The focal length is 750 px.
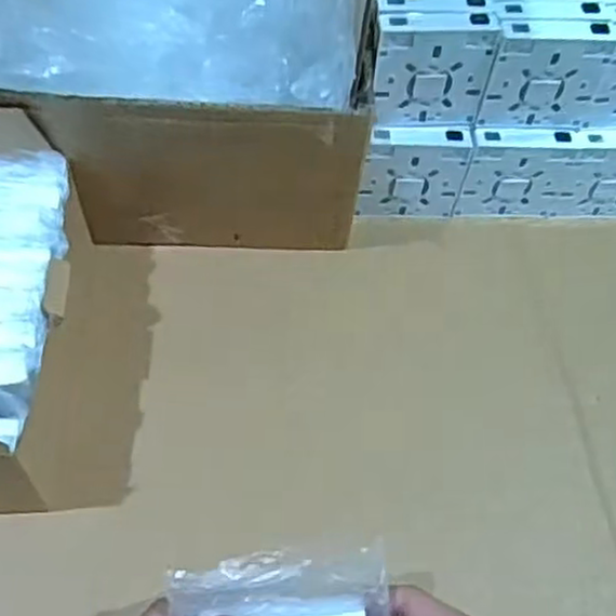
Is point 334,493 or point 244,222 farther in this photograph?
point 244,222

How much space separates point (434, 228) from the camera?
64.3cm

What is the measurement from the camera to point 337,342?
1.959 ft

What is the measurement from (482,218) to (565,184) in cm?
7.5

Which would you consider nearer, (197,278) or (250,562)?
(250,562)

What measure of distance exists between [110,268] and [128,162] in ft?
0.321

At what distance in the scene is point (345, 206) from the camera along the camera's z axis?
55.8 cm

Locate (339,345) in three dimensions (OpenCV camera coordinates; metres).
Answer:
(0.026, 0.030, 0.596)

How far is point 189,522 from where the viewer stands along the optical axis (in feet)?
1.651

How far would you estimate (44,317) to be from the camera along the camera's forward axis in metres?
0.455

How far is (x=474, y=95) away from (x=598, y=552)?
13.38 inches

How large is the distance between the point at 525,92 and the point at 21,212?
0.372 m

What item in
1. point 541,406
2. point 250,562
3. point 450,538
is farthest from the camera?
point 541,406

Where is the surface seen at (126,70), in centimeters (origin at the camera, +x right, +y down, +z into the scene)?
(-12.1, -16.0, 50.6)

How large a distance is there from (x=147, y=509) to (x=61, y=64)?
0.286 metres

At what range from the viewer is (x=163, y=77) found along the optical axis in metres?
0.519

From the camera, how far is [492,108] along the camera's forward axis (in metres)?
0.572

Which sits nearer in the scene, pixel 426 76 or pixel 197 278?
pixel 426 76

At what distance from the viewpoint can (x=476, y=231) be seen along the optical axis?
0.637 m

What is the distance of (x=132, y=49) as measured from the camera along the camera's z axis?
1.642 ft

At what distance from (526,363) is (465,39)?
245 mm

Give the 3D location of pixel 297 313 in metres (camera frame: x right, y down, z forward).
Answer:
(-0.008, 0.005, 0.604)

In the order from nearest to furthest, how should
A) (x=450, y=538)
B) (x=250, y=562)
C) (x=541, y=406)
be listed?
(x=250, y=562) → (x=450, y=538) → (x=541, y=406)
